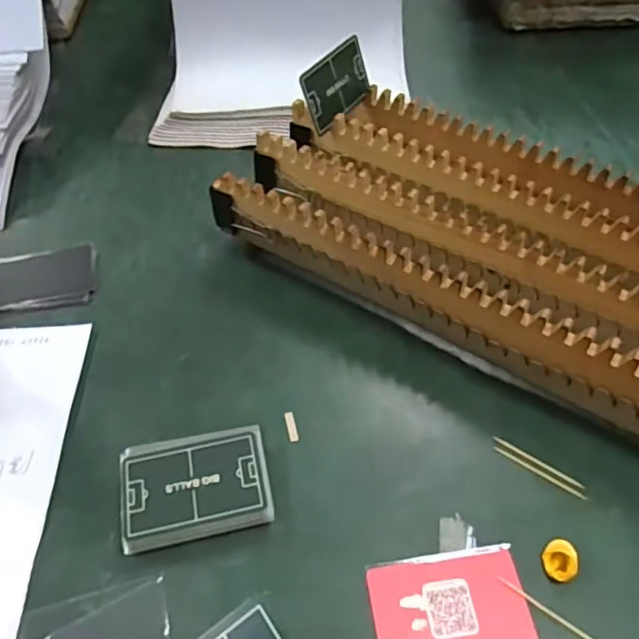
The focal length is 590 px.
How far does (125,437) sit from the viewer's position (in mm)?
393

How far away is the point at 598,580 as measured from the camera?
335 millimetres

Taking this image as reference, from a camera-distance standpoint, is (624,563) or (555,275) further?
(555,275)

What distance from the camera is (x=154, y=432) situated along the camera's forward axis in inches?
15.60

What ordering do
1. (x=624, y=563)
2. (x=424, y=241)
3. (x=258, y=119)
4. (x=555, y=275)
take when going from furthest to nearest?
(x=258, y=119) > (x=424, y=241) > (x=555, y=275) > (x=624, y=563)

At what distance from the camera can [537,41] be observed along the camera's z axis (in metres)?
0.724

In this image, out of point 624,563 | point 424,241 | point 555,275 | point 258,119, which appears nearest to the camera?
point 624,563

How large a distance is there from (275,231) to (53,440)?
217 millimetres

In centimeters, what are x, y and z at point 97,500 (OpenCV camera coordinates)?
(-13.9, 11.4, 36.8)

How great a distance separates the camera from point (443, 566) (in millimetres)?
343

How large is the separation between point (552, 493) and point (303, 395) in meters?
0.173

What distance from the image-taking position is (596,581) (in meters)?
0.335

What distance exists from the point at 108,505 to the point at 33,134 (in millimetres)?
430

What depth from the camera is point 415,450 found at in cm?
38.5

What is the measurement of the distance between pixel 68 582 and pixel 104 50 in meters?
0.647

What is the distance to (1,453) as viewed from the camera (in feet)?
1.270

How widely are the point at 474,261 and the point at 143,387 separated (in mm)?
257

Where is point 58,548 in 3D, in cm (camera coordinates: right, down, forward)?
(-15.5, 13.6, 34.9)

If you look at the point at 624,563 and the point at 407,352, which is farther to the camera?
the point at 407,352

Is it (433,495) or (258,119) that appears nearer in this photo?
(433,495)

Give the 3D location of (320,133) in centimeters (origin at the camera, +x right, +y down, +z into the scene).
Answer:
(0.1, -15.9, 50.0)

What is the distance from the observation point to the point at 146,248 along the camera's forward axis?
1.660 ft

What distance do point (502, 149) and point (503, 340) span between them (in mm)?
182
